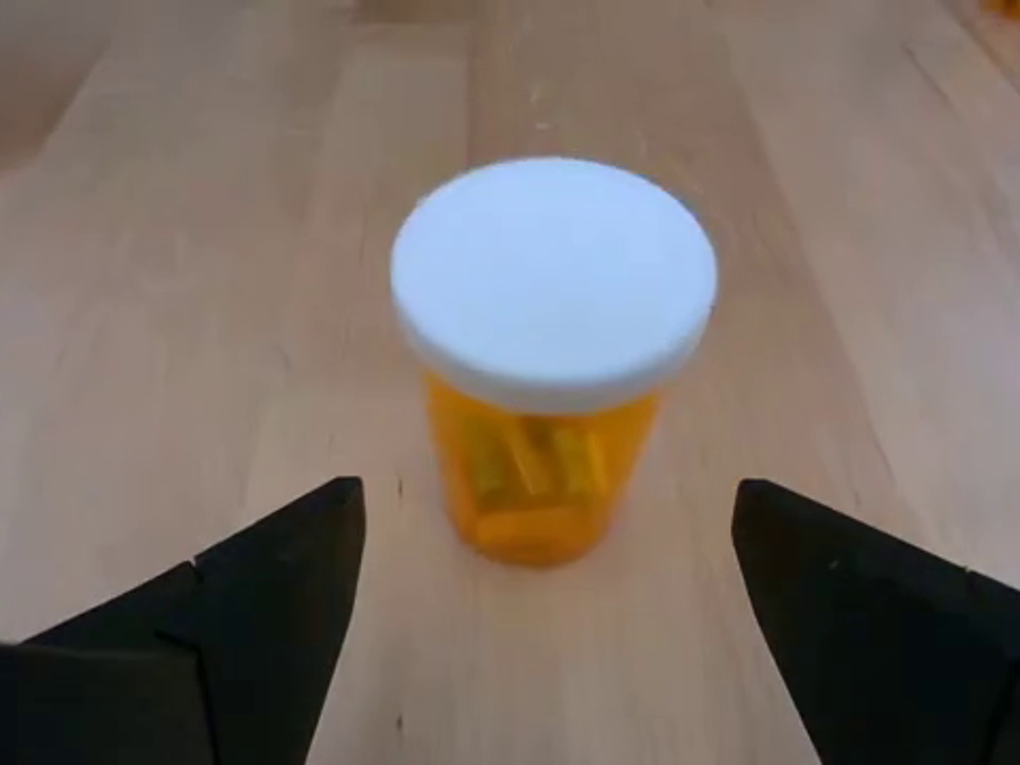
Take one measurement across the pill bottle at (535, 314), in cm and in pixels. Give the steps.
Real size ≈ 6.5 cm
Edge pixels: (446, 496), (608, 166)
Size in pixels = √((608 − 446)² + (496 − 166)²) = 368 px
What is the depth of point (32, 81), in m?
0.248
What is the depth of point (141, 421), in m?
0.159
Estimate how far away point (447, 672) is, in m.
0.125
